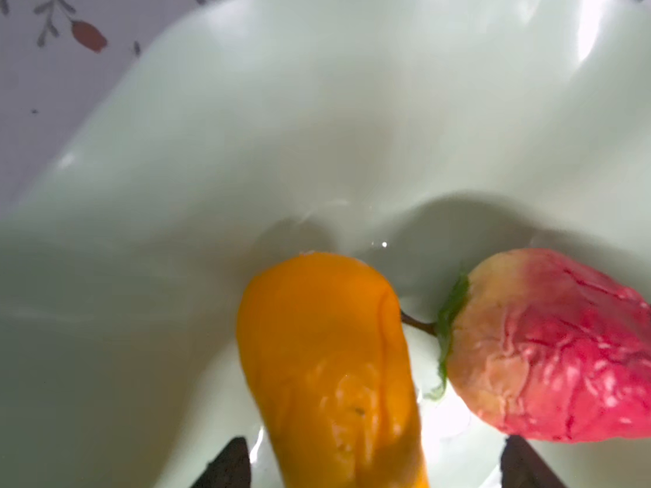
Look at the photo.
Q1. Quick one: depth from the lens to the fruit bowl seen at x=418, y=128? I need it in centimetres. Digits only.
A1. 10.5

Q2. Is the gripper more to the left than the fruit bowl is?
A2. Yes

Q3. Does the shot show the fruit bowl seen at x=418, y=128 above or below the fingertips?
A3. Above

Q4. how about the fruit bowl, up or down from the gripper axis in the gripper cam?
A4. up

